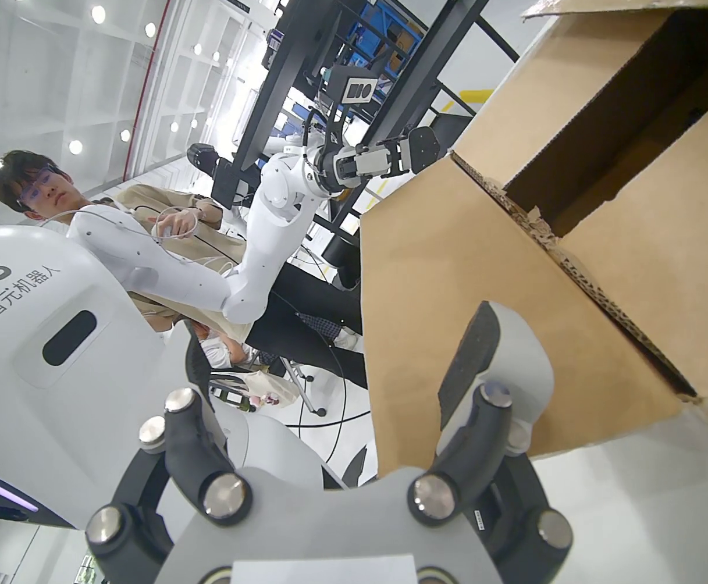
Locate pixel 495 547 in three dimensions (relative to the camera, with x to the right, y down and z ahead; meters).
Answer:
(0.034, 0.061, 0.066)

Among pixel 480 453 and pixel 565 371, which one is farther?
pixel 565 371

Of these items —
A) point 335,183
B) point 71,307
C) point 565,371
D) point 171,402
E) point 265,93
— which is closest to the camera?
point 171,402

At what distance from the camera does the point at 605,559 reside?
18.9 cm

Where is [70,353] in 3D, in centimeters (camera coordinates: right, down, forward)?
(-27.8, 6.1, 25.7)

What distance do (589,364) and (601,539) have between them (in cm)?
19.1

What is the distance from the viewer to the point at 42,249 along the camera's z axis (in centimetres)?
27.1

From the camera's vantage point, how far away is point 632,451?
205 millimetres

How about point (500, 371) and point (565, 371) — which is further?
point (565, 371)

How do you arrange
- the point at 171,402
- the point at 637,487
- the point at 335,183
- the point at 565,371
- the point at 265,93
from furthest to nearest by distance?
the point at 265,93 > the point at 335,183 > the point at 637,487 > the point at 565,371 > the point at 171,402

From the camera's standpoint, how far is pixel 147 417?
0.077m

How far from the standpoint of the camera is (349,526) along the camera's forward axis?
0.056 m

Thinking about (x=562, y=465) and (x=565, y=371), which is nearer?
(x=565, y=371)

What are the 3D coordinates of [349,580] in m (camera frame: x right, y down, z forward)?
(-0.001, 0.053, 0.050)

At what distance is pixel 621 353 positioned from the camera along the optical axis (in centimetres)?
11.6

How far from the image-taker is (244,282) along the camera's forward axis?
63.5cm

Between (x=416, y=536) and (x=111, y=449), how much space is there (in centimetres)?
35.1

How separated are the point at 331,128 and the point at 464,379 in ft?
1.327

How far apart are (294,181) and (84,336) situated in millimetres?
344

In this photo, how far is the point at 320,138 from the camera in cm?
42.1

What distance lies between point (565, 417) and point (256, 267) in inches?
22.99

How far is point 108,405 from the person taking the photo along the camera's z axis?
276 millimetres

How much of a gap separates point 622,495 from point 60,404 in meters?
0.474
